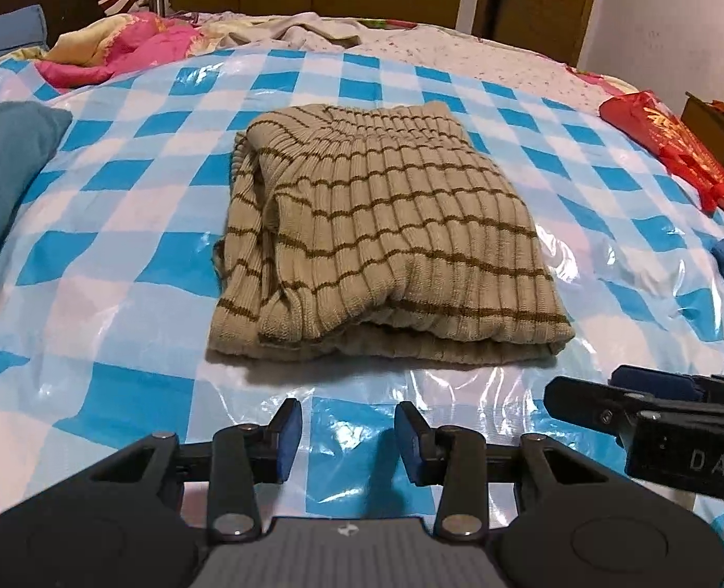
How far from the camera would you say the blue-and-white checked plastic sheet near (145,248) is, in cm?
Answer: The depth is 22.6 centimeters.
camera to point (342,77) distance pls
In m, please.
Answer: 0.470 meters, roughly.
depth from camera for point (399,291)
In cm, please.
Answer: Its depth is about 17.0 centimeters.
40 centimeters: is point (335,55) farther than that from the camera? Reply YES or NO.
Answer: YES
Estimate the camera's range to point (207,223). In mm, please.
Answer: 248 millimeters or so.
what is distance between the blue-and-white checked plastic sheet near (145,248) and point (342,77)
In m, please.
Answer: Estimated: 0.378 meters.
